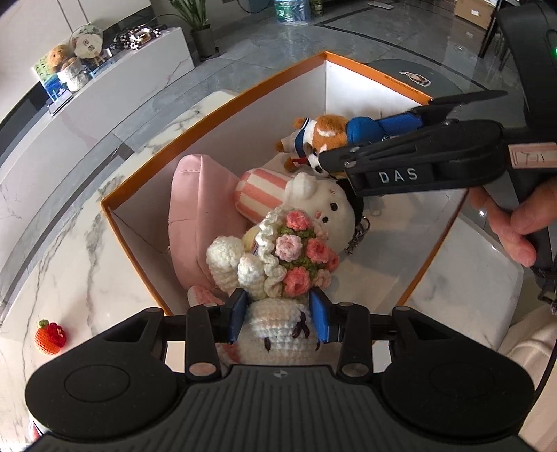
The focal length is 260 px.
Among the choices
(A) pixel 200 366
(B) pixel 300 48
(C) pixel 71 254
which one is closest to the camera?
(A) pixel 200 366

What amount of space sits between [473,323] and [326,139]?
0.24 m

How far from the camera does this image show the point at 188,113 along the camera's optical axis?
0.41 metres

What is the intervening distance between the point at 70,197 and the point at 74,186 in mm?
62

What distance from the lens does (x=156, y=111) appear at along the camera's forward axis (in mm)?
1127

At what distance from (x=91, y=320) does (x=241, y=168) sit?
0.896ft

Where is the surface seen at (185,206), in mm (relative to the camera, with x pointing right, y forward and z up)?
(-76, 199, 21)

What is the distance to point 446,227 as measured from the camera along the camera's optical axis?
0.14 m

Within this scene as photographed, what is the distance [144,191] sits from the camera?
207 mm

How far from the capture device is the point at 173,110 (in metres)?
1.10

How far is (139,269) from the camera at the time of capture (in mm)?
149

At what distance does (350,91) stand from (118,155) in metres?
1.13

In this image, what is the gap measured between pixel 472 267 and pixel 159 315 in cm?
30.7

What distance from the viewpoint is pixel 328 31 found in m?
1.41

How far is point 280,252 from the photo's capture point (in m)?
0.14

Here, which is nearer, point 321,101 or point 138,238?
point 138,238

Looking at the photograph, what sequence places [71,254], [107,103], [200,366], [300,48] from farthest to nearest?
[300,48], [107,103], [71,254], [200,366]

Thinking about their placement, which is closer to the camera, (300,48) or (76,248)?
(76,248)

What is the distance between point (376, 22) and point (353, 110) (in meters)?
2.15

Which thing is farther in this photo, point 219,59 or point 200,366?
point 219,59

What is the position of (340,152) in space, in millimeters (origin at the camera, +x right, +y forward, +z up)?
(43, 175, 57)

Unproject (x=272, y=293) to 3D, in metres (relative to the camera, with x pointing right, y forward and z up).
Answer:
(-0.004, 0.138, -0.033)

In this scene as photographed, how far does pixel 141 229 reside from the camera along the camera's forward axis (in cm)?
23.1
